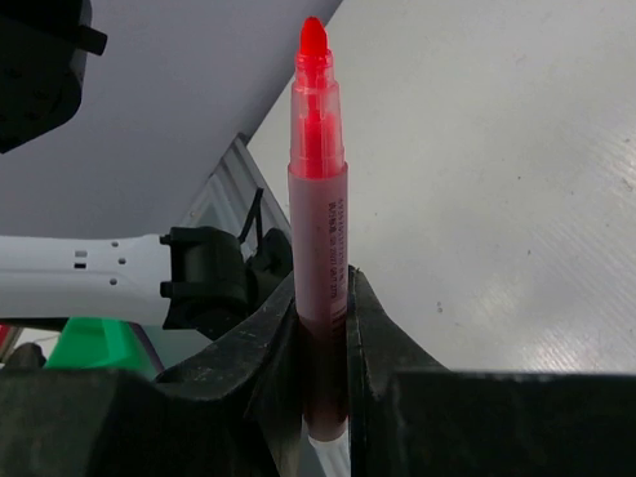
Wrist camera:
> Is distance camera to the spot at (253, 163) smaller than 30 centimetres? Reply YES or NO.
NO
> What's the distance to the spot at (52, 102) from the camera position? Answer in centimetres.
approximately 22.8 centimetres
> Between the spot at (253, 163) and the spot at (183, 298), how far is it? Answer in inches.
approximately 12.1 inches
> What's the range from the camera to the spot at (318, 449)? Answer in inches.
approximately 18.0 inches
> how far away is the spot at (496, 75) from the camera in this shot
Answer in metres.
approximately 0.416 metres
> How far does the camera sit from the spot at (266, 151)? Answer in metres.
approximately 0.658 metres
